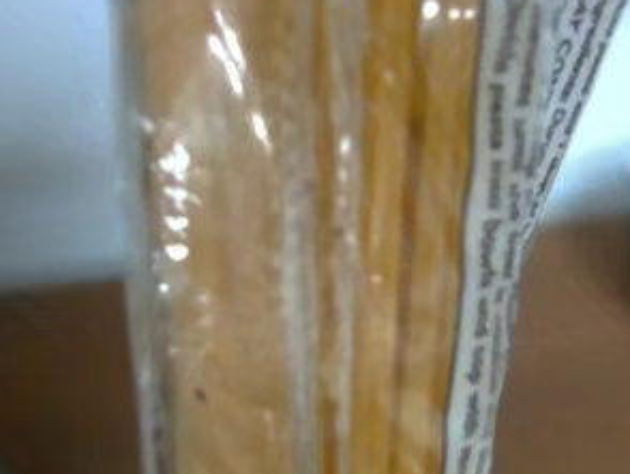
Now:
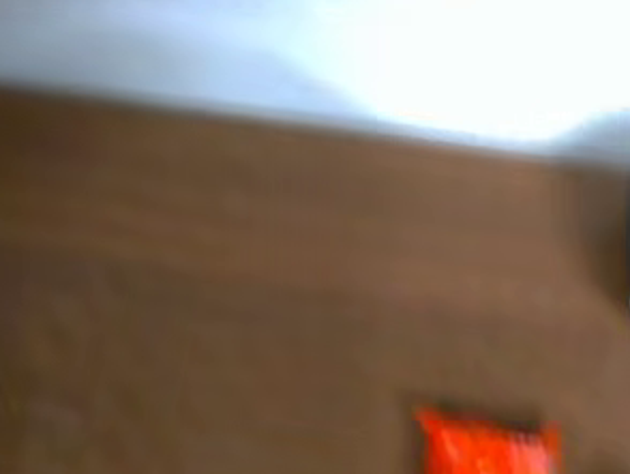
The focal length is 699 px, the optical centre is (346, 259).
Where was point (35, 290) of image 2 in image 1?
[129, 444]
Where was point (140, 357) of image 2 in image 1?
out of view
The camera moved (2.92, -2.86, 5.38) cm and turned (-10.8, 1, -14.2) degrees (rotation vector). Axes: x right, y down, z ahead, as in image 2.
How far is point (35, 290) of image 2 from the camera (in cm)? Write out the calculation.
Same point in image 1: (129, 444)
Lens distortion: small
Without the rotation = (129, 444) rotated by (10.8, -1, 14.2) degrees = (99, 252)
Disparity in x = 99 - 35 = 64 px
Pixels from centre = 99 - 346 = -247 px
Depth = (focal length * move right - pixels from centre * move ahead) / disparity = (699 * 2.92 - (-247) * 5.38) / 64 = (2041.08 - (-1328.86)) / 64 = 3369.94 / 64 = 52.7 cm
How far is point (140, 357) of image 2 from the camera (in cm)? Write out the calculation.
Same point in image 1: out of view, so can't triangulate
Estimated depth: about 49.3 cm
